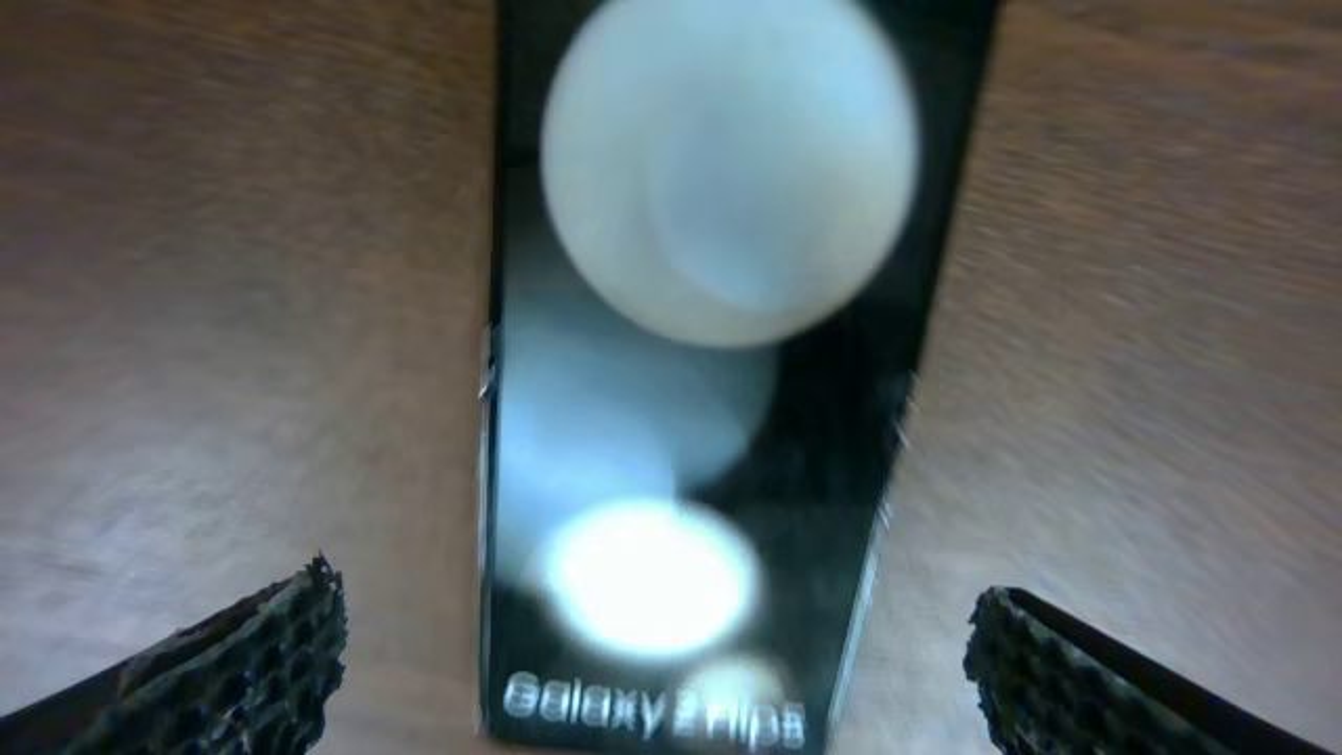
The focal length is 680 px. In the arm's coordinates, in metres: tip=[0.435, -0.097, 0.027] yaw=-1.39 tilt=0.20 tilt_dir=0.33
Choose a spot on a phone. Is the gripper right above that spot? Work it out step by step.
Phone: at (686, 462)
Where the gripper would land: (673, 514)
Error right in the image: about 0.002 m
Error up in the image: about 0.011 m
Image right, in the arm's axes = (cos(yaw), sin(yaw)) = (cos(-1.39), sin(-1.39)) = (0.180, -0.984)
Image up, in the arm's axes = (-sin(yaw), cos(yaw)) = (0.984, 0.180)
Move = error right * image right + error up * image up = 0.002 * (0.180, -0.984) + 0.011 * (0.984, 0.180) = (0.011, 0.000) m
New position = tip + move = (0.435, -0.097) + (0.011, 0.000) = (0.446, -0.097) m
Length of the move = sqrt(0.011^2 + 0.000^2) = 0.011 m
Lined up (within 0.02 m)? 0.011 < 0.02, so yes
